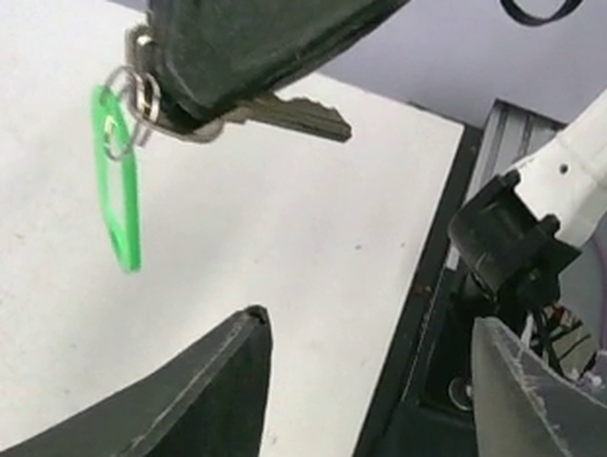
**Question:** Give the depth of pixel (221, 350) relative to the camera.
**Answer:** Roughly 12.1 centimetres.

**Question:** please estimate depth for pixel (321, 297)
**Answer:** That's 64.5 centimetres.

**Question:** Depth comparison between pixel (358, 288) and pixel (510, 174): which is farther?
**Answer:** Pixel (358, 288) is the more distant one.

